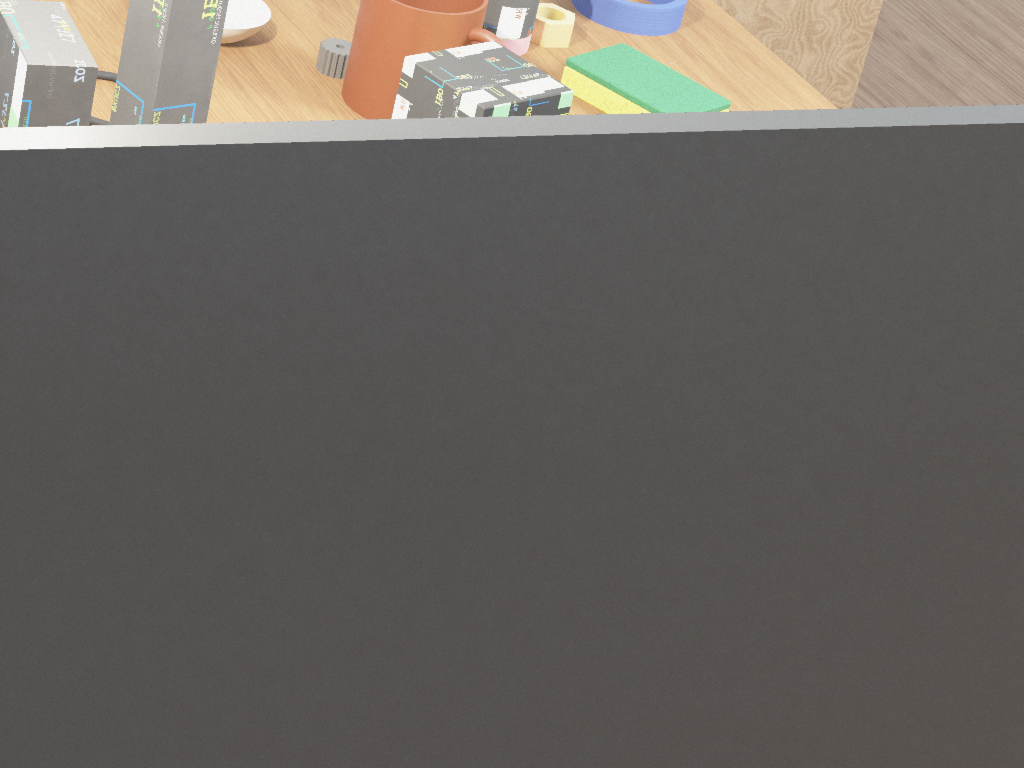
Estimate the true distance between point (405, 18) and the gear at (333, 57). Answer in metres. 0.11 meters.
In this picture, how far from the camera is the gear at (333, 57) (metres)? 2.16 meters.
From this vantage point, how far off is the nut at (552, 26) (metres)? 2.29 meters.
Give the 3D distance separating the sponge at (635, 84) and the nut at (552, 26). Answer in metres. 0.12 meters.
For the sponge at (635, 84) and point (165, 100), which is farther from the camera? The sponge at (635, 84).
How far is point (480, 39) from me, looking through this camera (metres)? 2.09 meters.
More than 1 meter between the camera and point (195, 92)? Yes.
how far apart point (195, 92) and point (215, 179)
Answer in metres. 0.55 meters.
